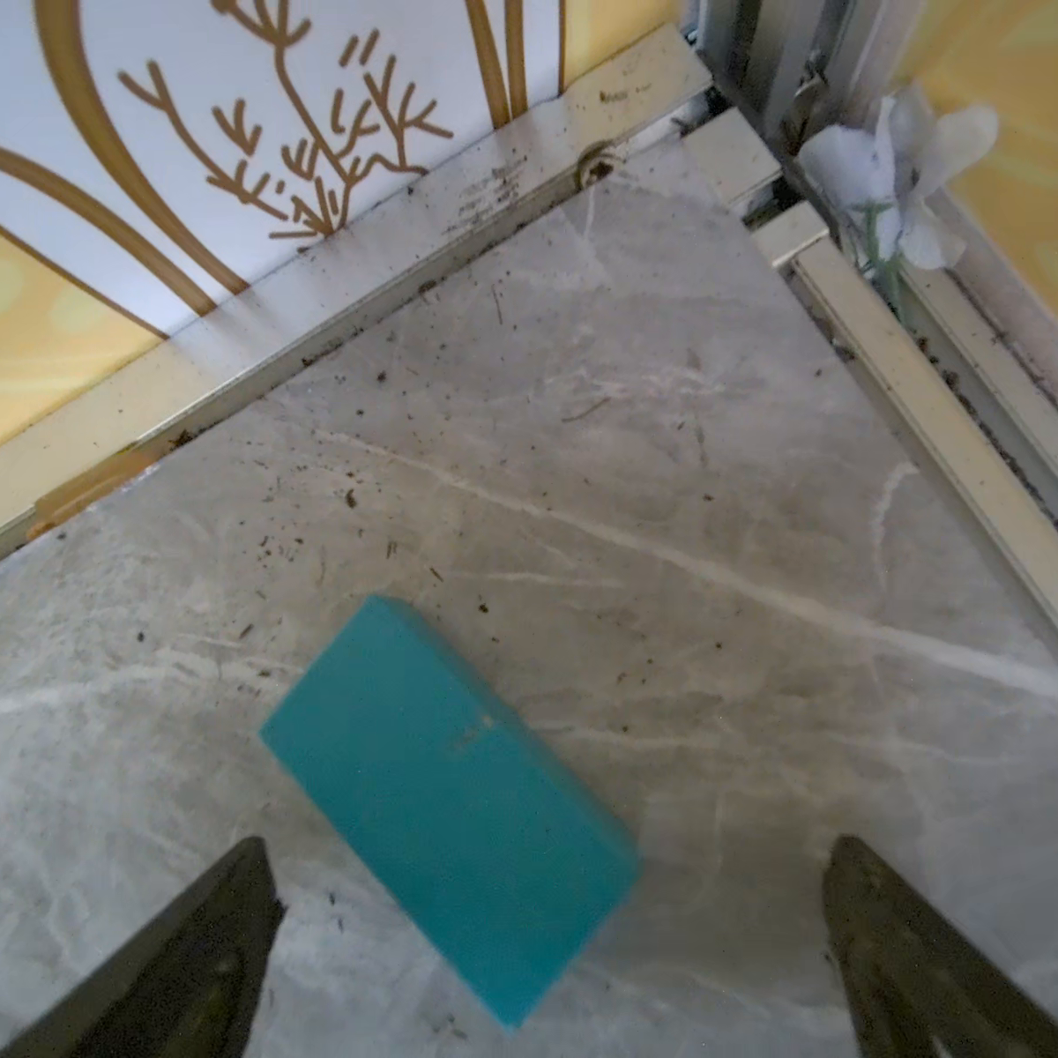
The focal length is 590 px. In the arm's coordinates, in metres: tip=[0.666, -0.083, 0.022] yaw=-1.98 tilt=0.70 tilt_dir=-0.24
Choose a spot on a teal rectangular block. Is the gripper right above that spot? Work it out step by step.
Teal rectangular block: at (496, 850)
Spot straight below the gripper: (526, 867)
Gap right in the picture ≈ -0.004 m
Gap up in the picture ≈ 0.004 m
Picture right, in the arm's axes = (cos(yaw), sin(yaw)) = (cos(-1.98), sin(-1.98)) = (-0.398, -0.917)
Picture up, in the arm's axes = (-sin(yaw), cos(yaw)) = (0.917, -0.398)
Move = gap right × picture right + gap up × picture up = -0.004 × (-0.398, -0.917) + 0.004 × (0.917, -0.398) = (0.005, 0.002) m
Target = tip + move = (0.666, -0.083) + (0.005, 0.002) = (0.671, -0.081) m
Length of the move = √(0.005² + 0.002²) = 0.005 m
Lined up (within 0.02 m)? 0.005 < 0.02, so yes
